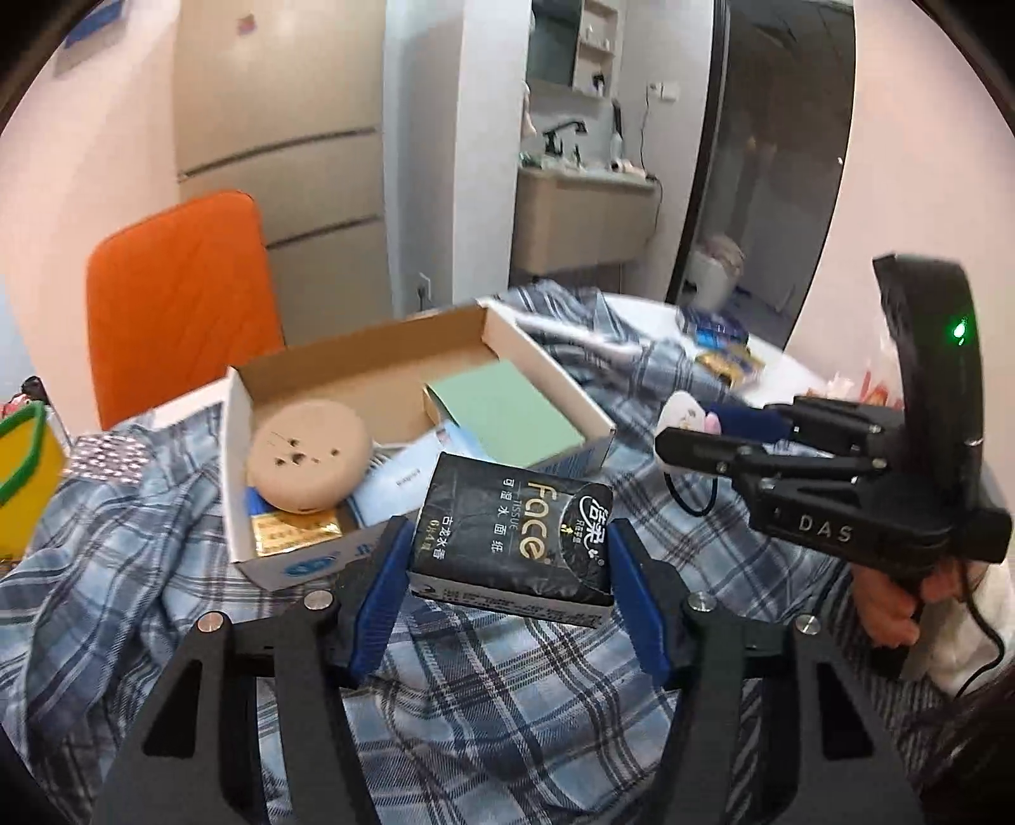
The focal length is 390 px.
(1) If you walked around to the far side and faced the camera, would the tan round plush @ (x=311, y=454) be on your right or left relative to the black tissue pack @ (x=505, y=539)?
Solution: right
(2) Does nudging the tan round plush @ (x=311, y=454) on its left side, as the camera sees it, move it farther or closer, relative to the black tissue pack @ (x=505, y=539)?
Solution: closer
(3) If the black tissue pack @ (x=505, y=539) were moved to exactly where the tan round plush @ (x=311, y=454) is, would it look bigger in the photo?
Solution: no
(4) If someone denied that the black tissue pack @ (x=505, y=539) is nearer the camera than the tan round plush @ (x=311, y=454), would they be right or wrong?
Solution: wrong
